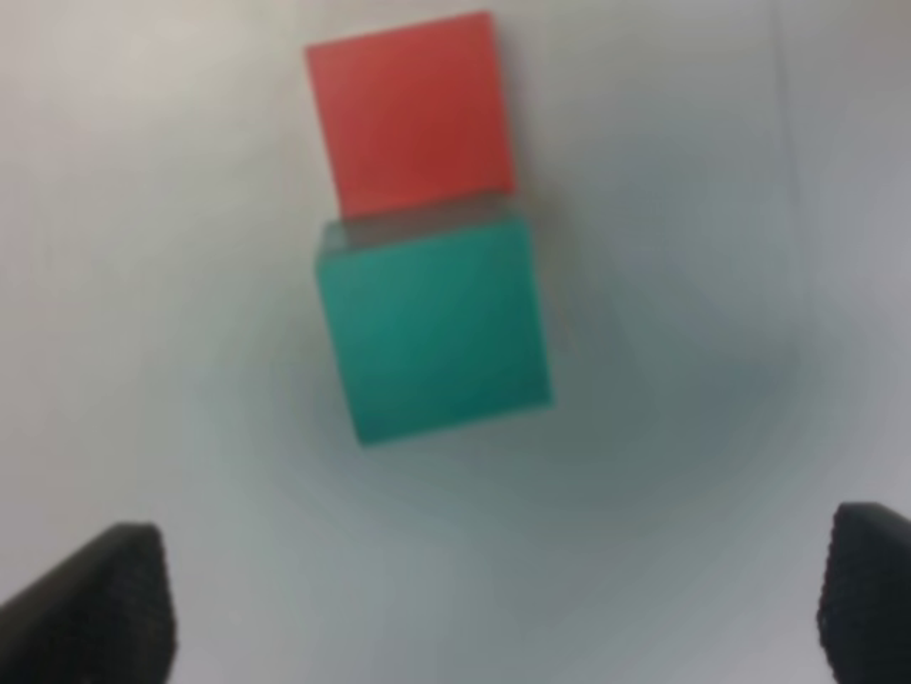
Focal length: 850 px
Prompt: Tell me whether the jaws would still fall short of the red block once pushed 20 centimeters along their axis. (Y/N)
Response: N

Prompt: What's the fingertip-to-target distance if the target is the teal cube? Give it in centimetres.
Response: 6.0 centimeters

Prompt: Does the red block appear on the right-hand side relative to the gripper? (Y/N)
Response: N

